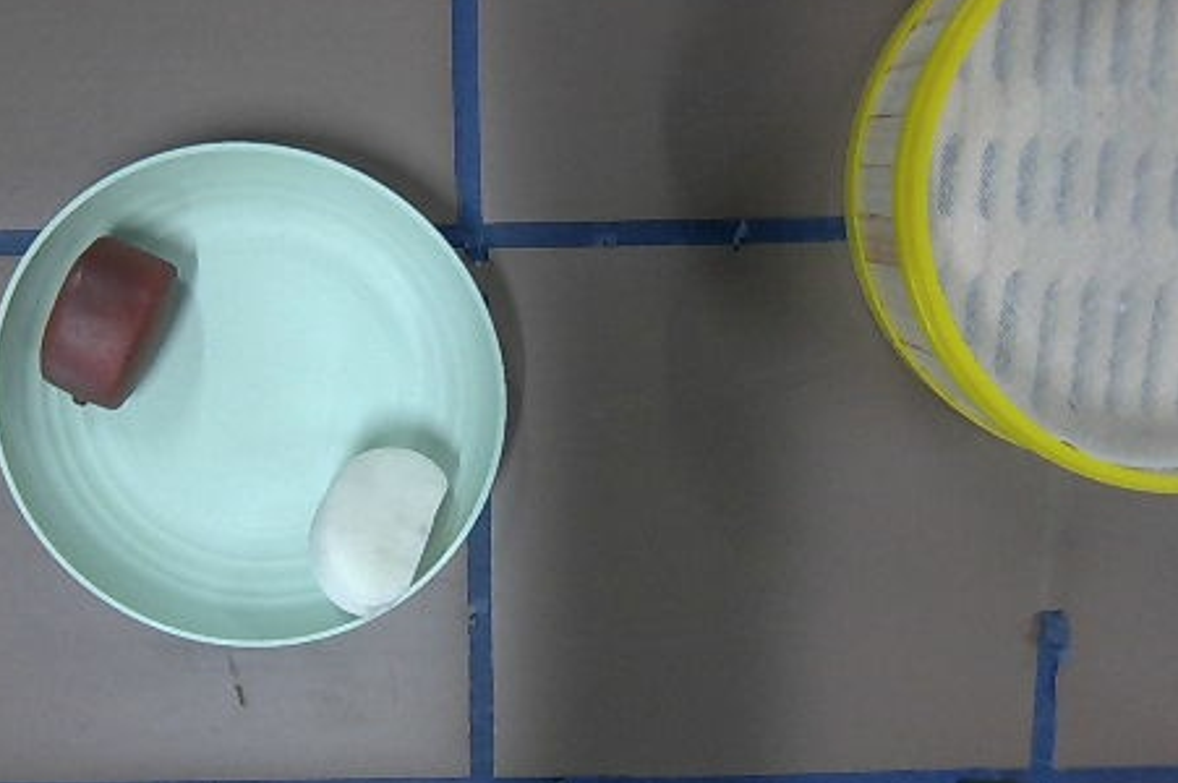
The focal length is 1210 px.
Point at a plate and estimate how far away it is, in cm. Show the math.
Location: (330, 332)
Opposite edges: (246, 144), (246, 643)
Size in pixels = 643 - 144 = 499 px
Physical size ~ 19.9 cm
Depth = focal length * physical size / size in pixels = 1210 * 19.9 / 499 = 48.3 cm
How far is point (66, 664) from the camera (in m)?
0.520
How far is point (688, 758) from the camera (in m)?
0.526
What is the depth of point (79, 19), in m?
0.471
